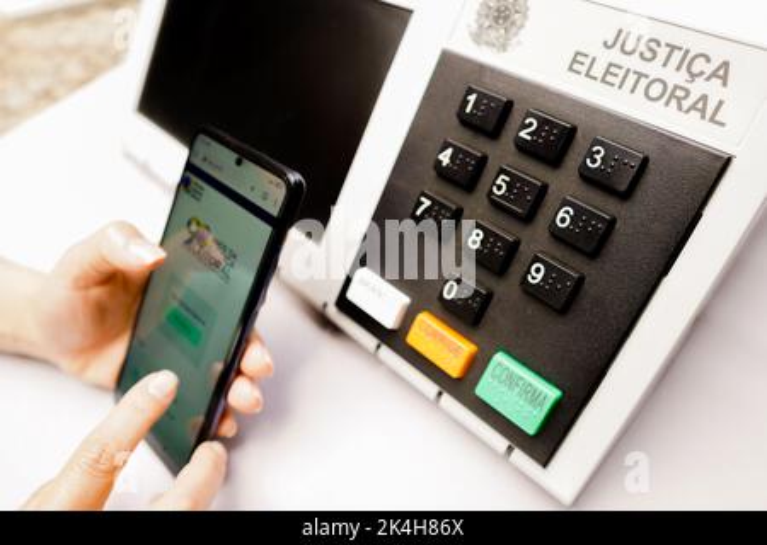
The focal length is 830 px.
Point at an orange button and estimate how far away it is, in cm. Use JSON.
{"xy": [442, 344], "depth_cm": 36.2}
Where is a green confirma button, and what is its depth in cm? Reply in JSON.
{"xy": [519, 394], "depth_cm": 34.4}
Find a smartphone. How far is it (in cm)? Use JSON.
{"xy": [210, 283], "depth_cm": 37.5}
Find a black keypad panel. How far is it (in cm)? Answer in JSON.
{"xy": [539, 239], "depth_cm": 34.2}
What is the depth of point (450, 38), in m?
0.370
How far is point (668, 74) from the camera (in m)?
0.318
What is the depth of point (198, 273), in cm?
38.1
